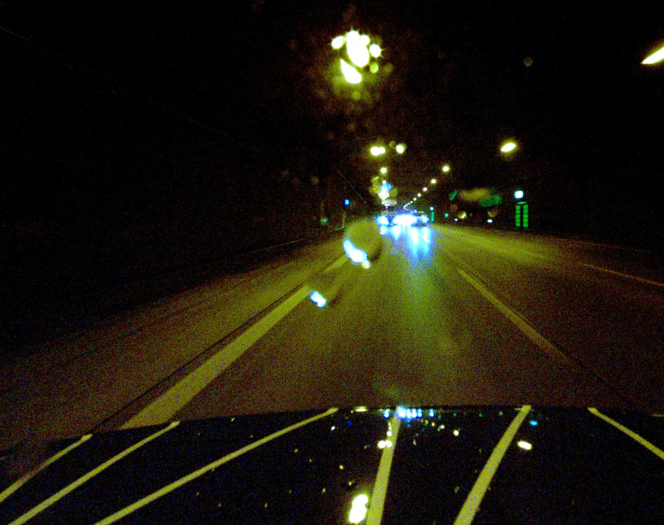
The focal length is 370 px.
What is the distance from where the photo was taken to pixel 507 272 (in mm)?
9663

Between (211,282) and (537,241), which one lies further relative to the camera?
(537,241)

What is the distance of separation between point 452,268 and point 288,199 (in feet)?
37.2

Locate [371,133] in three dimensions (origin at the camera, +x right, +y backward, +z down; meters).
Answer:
(1.65, -15.33, -5.42)

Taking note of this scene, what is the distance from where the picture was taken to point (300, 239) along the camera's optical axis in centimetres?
2261

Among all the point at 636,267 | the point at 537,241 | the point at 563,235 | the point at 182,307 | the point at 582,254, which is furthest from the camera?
the point at 563,235

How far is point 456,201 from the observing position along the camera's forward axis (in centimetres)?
5815

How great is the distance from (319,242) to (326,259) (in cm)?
853

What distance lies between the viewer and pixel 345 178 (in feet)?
131

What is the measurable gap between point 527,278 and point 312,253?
10.2m

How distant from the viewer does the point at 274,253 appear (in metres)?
16.7

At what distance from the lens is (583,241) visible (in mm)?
16937

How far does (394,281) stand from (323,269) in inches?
135

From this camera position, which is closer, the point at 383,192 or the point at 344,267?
the point at 344,267

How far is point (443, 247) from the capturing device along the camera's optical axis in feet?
57.1

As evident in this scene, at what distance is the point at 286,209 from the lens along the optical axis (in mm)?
19766

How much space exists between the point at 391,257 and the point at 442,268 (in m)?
3.47

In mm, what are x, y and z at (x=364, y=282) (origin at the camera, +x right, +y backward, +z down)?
(823, -9470, 490)

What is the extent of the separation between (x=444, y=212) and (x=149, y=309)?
68.3m

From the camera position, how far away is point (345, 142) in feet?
57.7

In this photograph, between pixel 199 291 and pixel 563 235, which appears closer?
pixel 199 291

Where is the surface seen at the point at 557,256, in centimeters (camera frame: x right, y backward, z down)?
(784, -1203, -12)

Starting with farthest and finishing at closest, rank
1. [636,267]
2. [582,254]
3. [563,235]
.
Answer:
[563,235], [582,254], [636,267]
